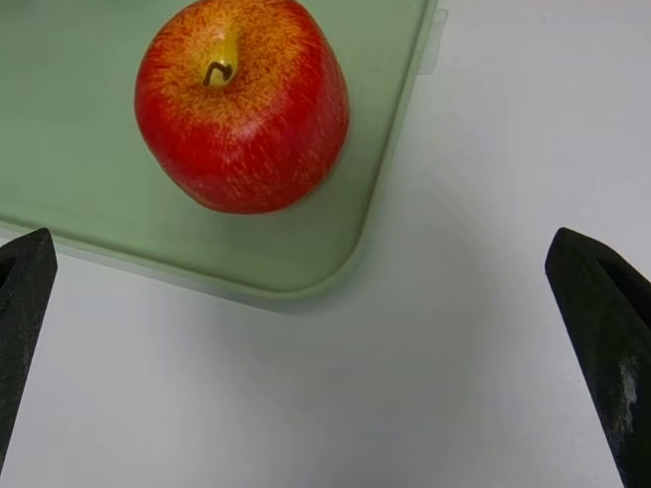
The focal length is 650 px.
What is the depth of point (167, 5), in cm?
32.0
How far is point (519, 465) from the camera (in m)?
0.224
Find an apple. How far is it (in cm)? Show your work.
Pixel: (240, 78)
Edges: (193, 4), (292, 203)
Span in the image = √((292 − 193)² + (203 − 4)²) = 222 px
Physical span ≈ 7.9 cm
Distance = focal length × physical span ÷ span in the image = 650 × 7.9 ÷ 222 = 23.1 cm
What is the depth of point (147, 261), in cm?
28.4
